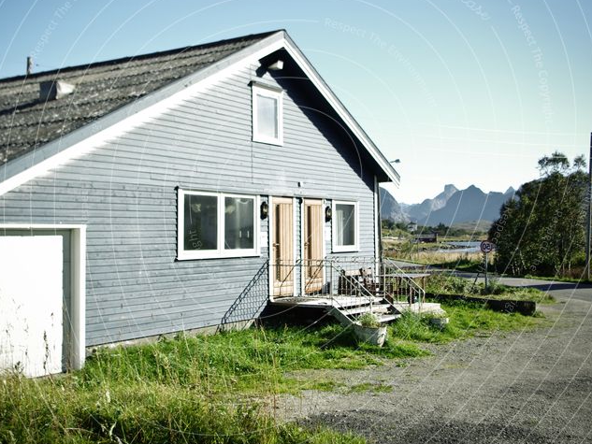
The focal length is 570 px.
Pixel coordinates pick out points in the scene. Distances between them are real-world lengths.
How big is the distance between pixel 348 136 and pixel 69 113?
7.67 metres

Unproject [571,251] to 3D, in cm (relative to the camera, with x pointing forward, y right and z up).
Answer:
(2267, 1080, -117)

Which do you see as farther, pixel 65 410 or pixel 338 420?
pixel 338 420

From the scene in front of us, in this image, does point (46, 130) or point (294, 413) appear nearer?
point (294, 413)

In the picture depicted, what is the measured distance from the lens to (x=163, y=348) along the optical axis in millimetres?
9271

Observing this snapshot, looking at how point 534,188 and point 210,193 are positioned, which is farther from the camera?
point 534,188

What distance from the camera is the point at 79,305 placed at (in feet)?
28.0

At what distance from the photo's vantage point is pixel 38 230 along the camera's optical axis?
8.12m

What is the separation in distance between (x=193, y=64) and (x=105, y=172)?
3.12 metres

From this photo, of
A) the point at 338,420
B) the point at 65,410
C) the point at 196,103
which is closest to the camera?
the point at 65,410

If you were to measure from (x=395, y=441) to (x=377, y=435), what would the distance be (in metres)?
0.19

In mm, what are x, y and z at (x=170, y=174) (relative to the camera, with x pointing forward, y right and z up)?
(10119, -2250, 856)

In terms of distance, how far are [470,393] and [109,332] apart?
18.0 feet

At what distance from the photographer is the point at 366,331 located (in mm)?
10222

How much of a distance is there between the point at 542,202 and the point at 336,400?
17122mm

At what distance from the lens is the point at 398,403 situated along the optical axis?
263 inches

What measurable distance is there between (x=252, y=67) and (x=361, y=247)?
5819 mm

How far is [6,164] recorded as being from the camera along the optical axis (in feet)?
24.1

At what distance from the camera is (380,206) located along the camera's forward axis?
642 inches

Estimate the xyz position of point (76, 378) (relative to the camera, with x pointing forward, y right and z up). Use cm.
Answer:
(696, -272, -194)

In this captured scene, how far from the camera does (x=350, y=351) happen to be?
971 centimetres

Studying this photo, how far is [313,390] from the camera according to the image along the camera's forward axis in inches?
287

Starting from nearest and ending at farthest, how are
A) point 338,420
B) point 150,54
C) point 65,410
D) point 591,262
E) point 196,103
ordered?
point 65,410 < point 338,420 < point 196,103 < point 150,54 < point 591,262
